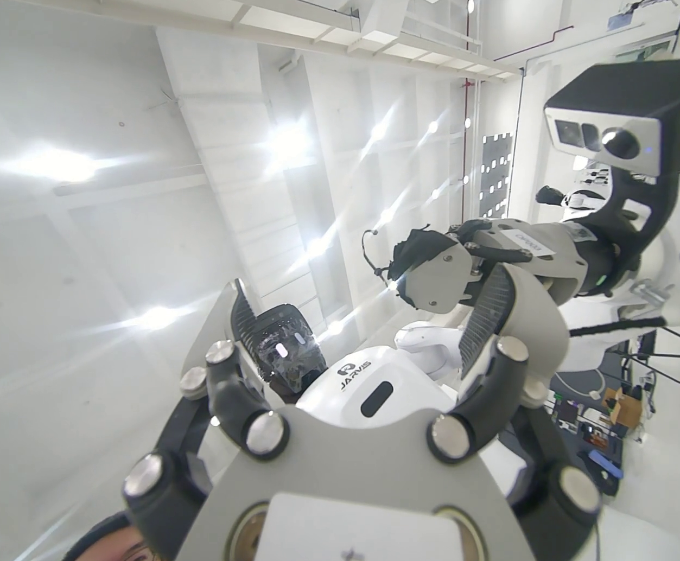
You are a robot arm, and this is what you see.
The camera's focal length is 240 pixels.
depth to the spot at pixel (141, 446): 3.1 m.
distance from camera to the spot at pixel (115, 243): 2.4 m.
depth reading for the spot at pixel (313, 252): 3.8 m.
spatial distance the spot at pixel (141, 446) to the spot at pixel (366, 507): 4.2 m.
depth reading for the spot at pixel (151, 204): 2.5 m.
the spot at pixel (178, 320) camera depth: 2.9 m.
